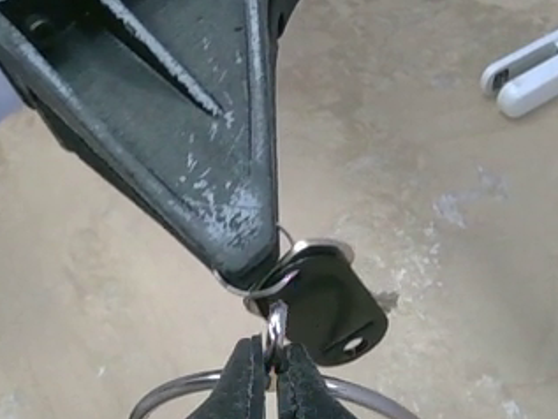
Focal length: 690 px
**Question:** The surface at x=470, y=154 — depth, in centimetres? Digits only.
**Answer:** 53.8

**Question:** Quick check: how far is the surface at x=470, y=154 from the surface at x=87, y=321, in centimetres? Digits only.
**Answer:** 31.9

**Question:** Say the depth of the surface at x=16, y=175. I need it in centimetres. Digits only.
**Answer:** 61.1

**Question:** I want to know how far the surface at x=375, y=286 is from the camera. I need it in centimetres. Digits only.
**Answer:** 49.0

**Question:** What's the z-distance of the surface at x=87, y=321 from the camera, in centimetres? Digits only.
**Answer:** 51.6

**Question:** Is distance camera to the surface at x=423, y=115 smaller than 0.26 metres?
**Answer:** nope

